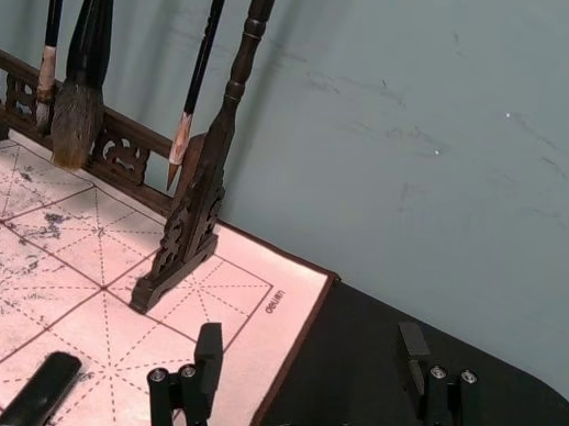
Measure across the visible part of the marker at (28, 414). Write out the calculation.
Actual span ≈ 1.9 cm
Endpoints: (11, 402), (43, 425)
Apparent span = √((43 − 11)² + (425 − 402)²) = 39 px
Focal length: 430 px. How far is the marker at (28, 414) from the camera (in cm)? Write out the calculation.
Distance = focal length × actual span / apparent span = 430 × 1.9 / 39 = 20.9 cm
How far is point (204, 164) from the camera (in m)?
0.297
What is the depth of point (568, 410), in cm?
36.0
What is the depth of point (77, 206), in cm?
38.2
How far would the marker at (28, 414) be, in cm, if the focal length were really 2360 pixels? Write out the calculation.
Distance = focal length × actual span / apparent span = 2360 × 1.9 / 39 = 115.0 cm
